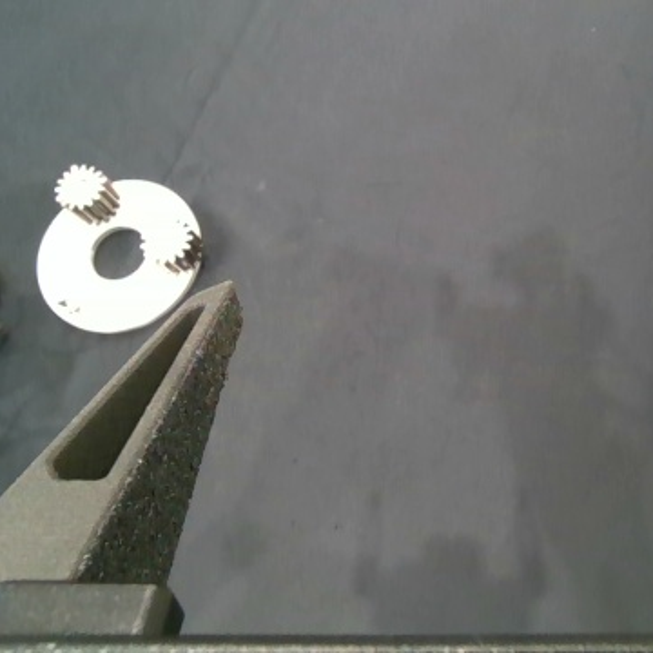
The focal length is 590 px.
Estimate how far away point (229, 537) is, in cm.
43.3
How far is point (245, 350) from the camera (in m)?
0.476
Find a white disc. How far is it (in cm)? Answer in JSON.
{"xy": [104, 305], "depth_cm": 48.6}
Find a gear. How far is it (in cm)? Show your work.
Location: (84, 191)
Endpoints: (76, 213), (100, 173)
Span in the image = sqrt((100 - 76)^2 + (213 - 173)^2) = 47 px
Real span: about 3.9 cm
Depth = focal length * real span / span in the image = 590 * 3.9 / 47 = 49.0 cm
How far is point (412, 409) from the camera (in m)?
0.456
